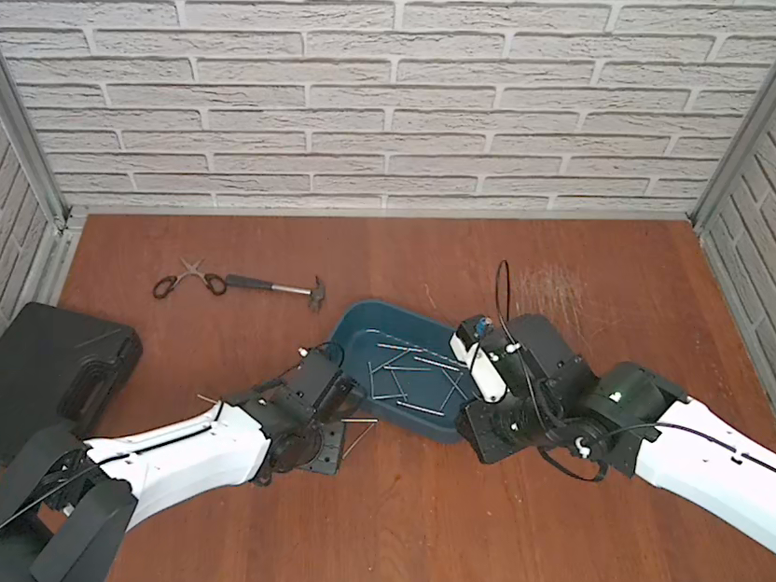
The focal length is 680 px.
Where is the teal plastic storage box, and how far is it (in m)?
(410, 369), 1.022 m
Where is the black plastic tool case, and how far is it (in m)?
(48, 361), 0.965 m
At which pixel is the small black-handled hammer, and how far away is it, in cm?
(316, 294), 110.3 cm
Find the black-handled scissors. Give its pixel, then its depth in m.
(164, 287), 1.120 m
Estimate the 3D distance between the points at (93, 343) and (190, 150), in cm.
38.0
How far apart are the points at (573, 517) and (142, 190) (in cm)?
89.5
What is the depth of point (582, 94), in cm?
108.4
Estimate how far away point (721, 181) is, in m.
1.183
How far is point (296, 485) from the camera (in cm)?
91.7
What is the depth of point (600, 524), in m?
0.884
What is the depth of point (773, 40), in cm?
100.1
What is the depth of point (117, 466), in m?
0.490
